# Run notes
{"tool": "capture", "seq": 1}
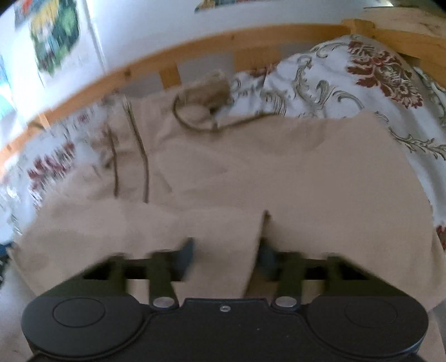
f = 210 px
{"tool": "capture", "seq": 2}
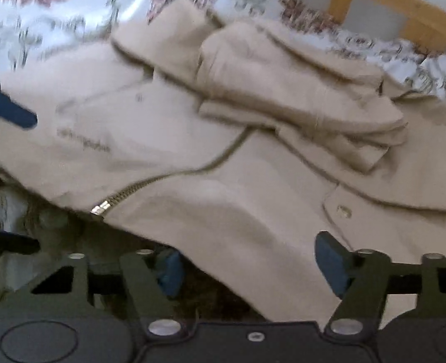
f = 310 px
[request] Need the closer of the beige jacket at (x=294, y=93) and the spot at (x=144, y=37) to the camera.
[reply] beige jacket at (x=294, y=93)
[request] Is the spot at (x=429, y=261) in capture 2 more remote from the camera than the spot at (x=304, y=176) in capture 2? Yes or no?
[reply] no
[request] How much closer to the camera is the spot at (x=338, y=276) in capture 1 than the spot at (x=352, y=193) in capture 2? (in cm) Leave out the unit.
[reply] 21.6
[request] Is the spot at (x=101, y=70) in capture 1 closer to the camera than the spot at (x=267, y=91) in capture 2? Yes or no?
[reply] no
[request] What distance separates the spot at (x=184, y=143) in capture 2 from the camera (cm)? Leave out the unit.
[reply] 29.2
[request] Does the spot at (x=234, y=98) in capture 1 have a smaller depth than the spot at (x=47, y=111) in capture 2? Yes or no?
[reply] no
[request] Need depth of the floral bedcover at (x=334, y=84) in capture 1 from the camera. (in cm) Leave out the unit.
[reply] 26.2
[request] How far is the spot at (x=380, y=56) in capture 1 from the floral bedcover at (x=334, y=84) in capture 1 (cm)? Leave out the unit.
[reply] 14.4
